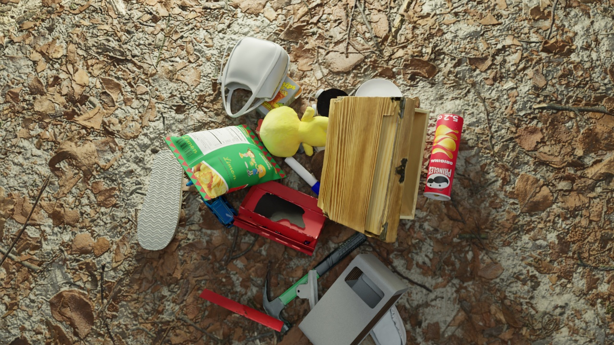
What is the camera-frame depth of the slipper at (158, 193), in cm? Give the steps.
Edge pixels: (170, 150), (152, 250)
True size across the view ≈ 26.8 cm
Apparent size = √((170 − 152)² + (250 − 150)²) = 102 px
Focal length ≈ 440 px
Depth = focal length × true size ÷ apparent size = 440 × 26.8 ÷ 102 = 115.6 cm
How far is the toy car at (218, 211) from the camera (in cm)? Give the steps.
Edge pixels: (208, 200), (230, 227)
True size across the view ≈ 9.1 cm
Apparent size = √((230 − 208)² + (227 − 200)²) = 35 px
Depth = focal length × true size ÷ apparent size = 440 × 9.1 ÷ 35 = 114.4 cm
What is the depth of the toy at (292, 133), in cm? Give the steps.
Edge pixels: (257, 131), (327, 131)
True size across the view ≈ 17.9 cm
Apparent size = 327 − 257 = 70 px
Depth = focal length × true size ÷ apparent size = 440 × 17.9 ÷ 70 = 112.5 cm
